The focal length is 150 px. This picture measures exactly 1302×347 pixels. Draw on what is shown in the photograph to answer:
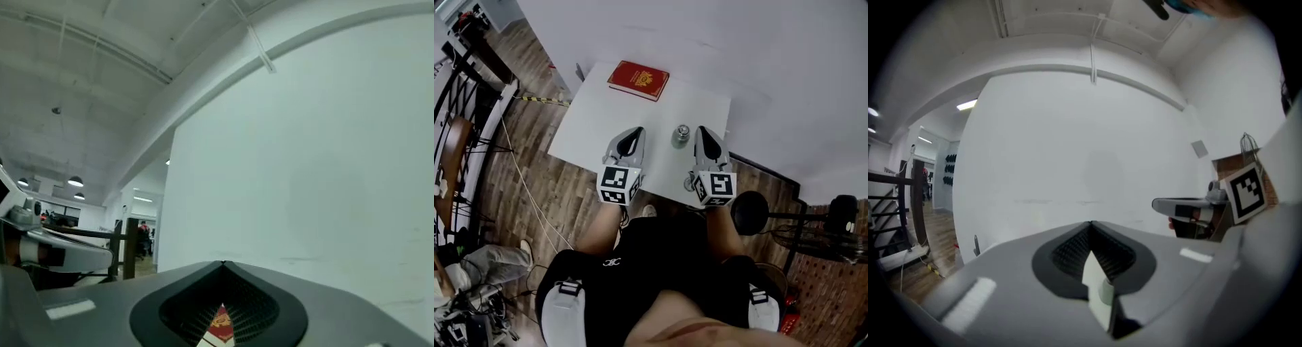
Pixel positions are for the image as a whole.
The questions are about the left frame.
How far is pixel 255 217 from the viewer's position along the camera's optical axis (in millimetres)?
533

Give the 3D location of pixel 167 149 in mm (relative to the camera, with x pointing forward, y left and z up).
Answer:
(1829, 635, 321)

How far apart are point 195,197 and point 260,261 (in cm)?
52.4

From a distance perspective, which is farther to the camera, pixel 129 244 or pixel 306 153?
pixel 129 244

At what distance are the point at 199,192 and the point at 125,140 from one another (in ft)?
12.862

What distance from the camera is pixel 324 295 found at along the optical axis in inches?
1.79

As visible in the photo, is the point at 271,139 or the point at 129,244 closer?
the point at 271,139

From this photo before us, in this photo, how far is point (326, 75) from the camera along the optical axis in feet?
1.599

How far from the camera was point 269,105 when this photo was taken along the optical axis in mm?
668

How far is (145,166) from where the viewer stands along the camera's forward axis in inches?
92.39

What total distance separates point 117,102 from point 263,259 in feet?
11.797

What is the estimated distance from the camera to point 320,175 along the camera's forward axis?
0.412m

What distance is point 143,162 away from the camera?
2.219 meters

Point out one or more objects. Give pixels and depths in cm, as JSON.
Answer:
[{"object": "red book", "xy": [220, 323], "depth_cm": 34.8}]

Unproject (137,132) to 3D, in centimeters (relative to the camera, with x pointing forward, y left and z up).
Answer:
(291.9, 170.0, 90.4)

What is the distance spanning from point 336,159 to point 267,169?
0.849ft

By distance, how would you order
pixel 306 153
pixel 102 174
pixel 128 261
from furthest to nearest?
pixel 102 174, pixel 128 261, pixel 306 153

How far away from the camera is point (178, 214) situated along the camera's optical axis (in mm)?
929
